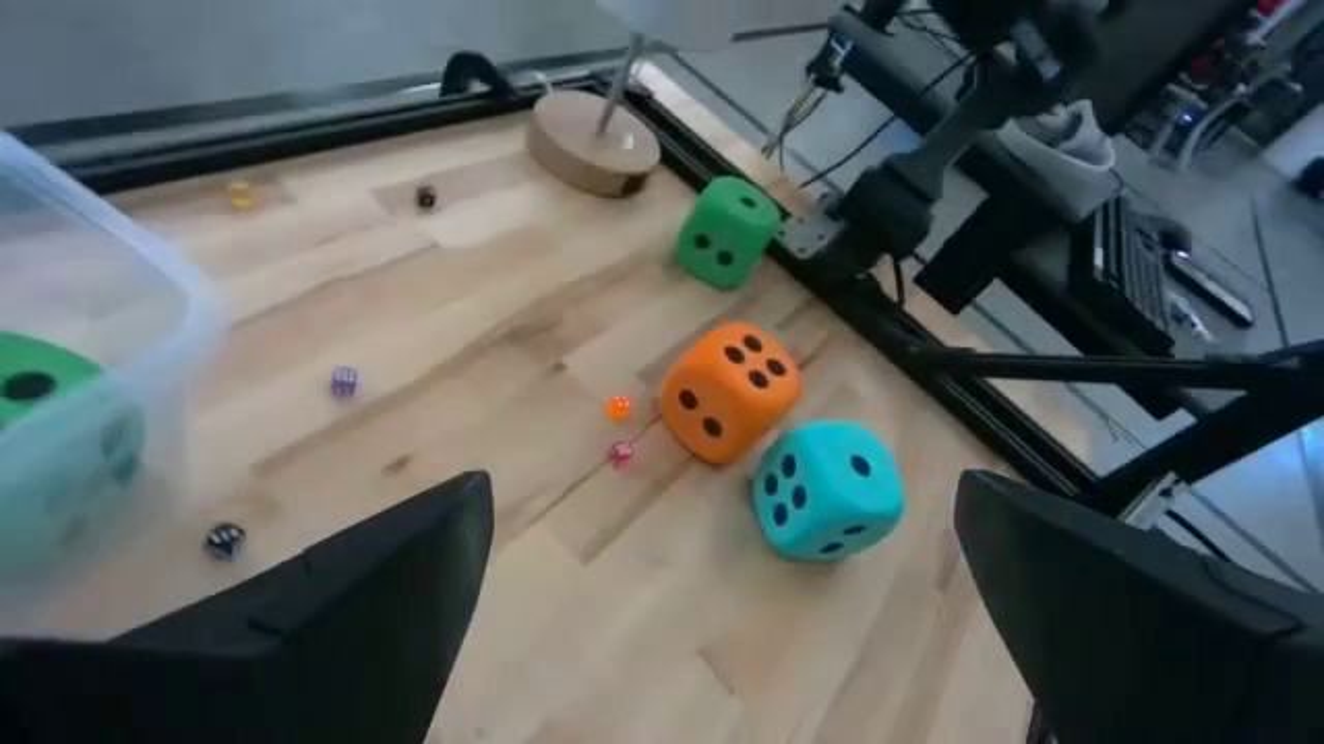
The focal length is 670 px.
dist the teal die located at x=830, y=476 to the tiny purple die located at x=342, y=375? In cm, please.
Approximately 33.0 centimetres.

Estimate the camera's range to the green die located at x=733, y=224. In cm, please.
About 62.9 centimetres from the camera.

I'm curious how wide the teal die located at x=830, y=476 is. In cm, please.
About 10.8 centimetres.

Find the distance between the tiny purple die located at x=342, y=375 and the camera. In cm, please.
I'd estimate 42.7 centimetres.

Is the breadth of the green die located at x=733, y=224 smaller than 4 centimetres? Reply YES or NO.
NO

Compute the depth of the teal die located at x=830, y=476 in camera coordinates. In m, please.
Close to 0.463 metres.

